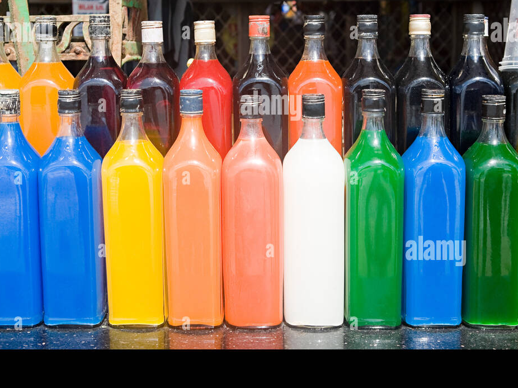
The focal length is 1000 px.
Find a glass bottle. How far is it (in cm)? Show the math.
Position in the image: (10, 222)
Edge pixels: (6, 89), (13, 325)
Size in pixels = √((13 − 6)² + (325 − 89)²) = 236 px
True size ≈ 29.2 cm
Distance = focal length × true size ÷ size in pixels = 1000 × 29.2 ÷ 236 = 123.7 cm
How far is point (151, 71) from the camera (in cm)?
131.9
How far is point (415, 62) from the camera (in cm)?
130.8
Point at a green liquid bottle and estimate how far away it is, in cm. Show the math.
Position in the image: (372, 222)
Edge pixels: (372, 89), (372, 325)
Size in pixels = 325 − 89 = 236 px
True size ≈ 28.7 cm
Distance = focal length × true size ÷ size in pixels = 1000 × 28.7 ÷ 236 = 121.6 cm
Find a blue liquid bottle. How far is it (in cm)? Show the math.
Position in the image: (433, 222)
Edge pixels: (433, 89), (433, 325)
Size in pixels = 325 − 89 = 236 px
True size ≈ 28.8 cm
Distance = focal length × true size ÷ size in pixels = 1000 × 28.8 ÷ 236 = 122.0 cm
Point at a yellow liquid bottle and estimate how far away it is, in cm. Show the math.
Position in the image: (134, 222)
Edge pixels: (130, 89), (136, 325)
Size in pixels = √((136 − 130)² + (325 − 89)²) = 236 px
True size ≈ 29.0 cm
Distance = focal length × true size ÷ size in pixels = 1000 × 29.0 ÷ 236 = 122.9 cm
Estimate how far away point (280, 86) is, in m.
1.294
